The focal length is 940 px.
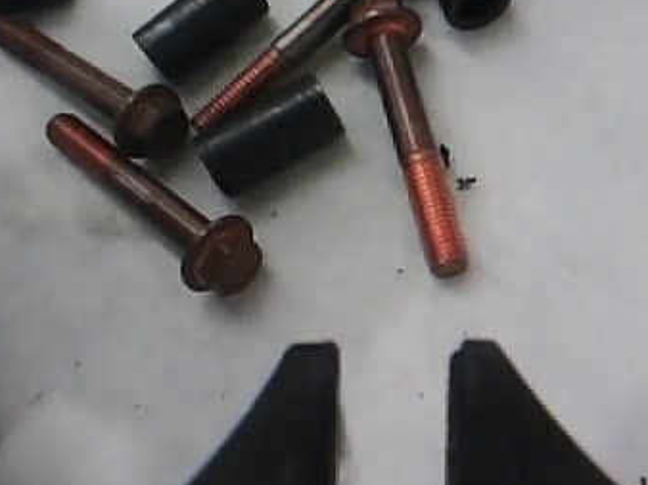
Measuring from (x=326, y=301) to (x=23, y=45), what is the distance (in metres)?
0.12

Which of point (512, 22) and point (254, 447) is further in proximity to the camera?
point (512, 22)

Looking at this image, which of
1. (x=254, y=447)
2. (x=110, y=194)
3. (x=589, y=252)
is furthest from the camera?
(x=110, y=194)

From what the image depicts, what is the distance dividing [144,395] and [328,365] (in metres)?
0.12

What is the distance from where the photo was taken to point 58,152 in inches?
10.30

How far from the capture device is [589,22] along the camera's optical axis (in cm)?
23.8

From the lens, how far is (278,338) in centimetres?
22.6

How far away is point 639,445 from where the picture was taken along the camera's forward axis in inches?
7.82

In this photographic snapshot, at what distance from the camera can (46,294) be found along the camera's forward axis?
0.806 feet

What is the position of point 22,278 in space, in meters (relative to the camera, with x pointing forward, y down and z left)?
(0.249, 0.009, 0.077)

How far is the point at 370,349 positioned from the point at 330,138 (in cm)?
5.3

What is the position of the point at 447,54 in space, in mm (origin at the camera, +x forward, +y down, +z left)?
(244, -50, -33)

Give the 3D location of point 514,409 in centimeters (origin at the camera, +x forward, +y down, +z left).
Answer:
(10.0, 1.7, -2.0)

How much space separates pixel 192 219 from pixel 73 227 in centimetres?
4.0

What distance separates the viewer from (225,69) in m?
0.26

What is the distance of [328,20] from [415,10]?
0.082 ft

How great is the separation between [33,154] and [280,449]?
0.626 ft

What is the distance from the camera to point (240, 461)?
9.2 cm

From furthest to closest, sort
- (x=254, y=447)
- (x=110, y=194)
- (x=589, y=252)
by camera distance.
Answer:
(x=110, y=194), (x=589, y=252), (x=254, y=447)

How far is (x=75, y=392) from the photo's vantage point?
0.23 meters

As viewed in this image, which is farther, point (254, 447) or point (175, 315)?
point (175, 315)

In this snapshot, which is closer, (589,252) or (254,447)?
(254,447)

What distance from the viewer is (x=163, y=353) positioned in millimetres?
232
